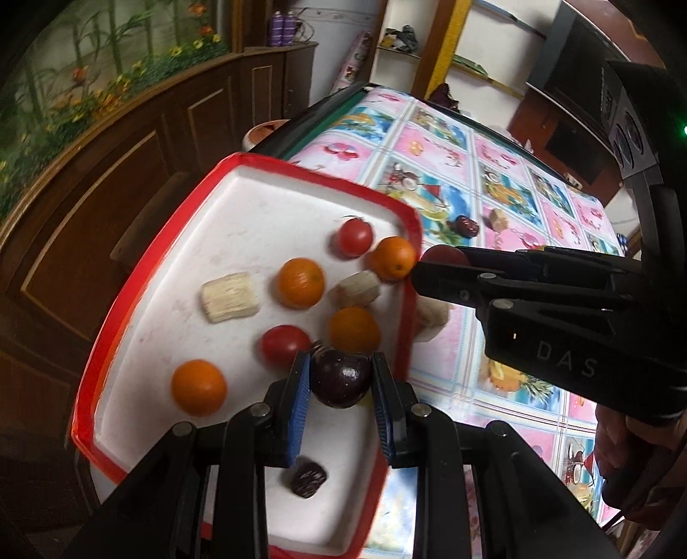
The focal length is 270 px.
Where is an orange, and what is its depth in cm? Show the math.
Position in the image: (299, 283)
Opposite edges: (272, 284), (325, 284)
Size in pixels = 325 − 272 = 53 px
Actual size ≈ 3.5 cm
Depth = focal length × actual size / size in pixels = 270 × 3.5 / 53 = 17.8 cm
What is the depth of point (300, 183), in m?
0.243
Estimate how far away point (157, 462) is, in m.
0.048
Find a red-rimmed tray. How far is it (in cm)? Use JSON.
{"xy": [140, 280], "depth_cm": 15.3}
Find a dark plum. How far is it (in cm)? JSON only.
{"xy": [340, 379], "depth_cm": 10.8}
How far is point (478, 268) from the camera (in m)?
0.114
